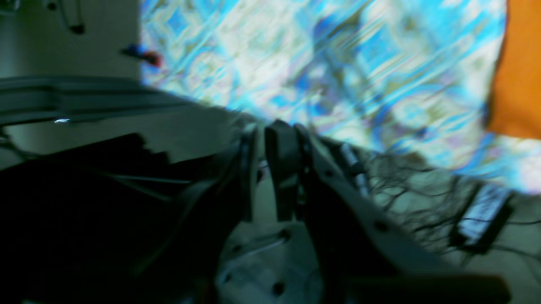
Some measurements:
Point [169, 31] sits thirty-two centimetres from the camera.
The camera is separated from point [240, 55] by twenty-seven centimetres.
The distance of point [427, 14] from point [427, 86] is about six centimetres.
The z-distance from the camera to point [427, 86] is twenty centimetres.
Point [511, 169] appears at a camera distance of eighteen centimetres.
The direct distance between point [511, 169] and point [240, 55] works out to twenty-eight centimetres.
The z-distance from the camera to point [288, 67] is twenty-five centimetres.
